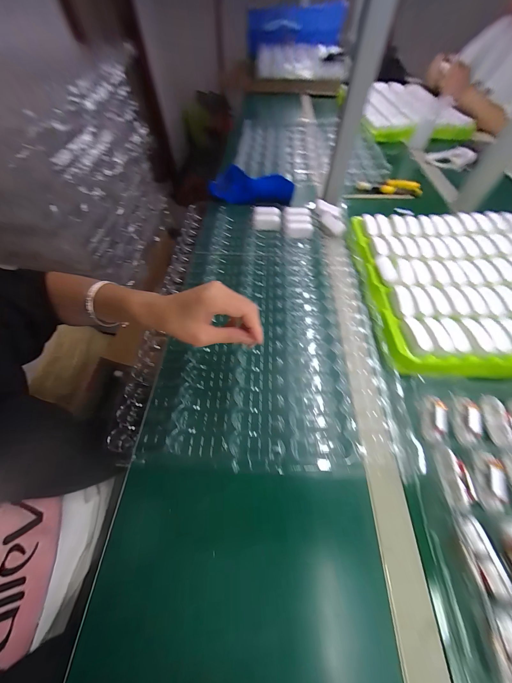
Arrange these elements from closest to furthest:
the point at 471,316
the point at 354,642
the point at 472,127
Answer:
1. the point at 354,642
2. the point at 471,316
3. the point at 472,127

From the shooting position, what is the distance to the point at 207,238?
0.530 metres

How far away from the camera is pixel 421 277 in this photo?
427 millimetres

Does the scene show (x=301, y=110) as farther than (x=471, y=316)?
Yes

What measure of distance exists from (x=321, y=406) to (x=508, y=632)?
252mm

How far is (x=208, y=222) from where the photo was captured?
54.7 centimetres

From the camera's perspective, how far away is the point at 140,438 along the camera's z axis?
1.003 ft

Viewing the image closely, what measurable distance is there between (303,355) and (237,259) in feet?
0.842

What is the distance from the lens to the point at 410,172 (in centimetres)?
75.5

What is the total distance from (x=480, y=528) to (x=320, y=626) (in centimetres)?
19.7

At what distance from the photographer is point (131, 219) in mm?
846

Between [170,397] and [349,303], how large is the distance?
1.144ft

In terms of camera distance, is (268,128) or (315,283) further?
(268,128)

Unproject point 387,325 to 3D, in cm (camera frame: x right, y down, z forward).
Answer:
(21.5, -2.6, 37.6)

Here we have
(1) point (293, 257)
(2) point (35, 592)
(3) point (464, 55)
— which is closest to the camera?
(2) point (35, 592)

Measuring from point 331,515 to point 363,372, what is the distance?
192 mm

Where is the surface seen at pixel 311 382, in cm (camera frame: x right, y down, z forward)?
(8.4, 6.2, 34.8)

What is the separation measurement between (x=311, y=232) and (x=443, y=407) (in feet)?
1.392

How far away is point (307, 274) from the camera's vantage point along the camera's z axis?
46.9 cm

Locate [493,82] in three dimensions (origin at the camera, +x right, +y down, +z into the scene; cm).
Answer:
(91.8, -99.9, 88.7)

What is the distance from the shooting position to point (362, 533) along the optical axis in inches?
10.44

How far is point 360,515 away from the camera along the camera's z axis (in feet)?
0.895

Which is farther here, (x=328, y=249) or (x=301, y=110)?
(x=301, y=110)
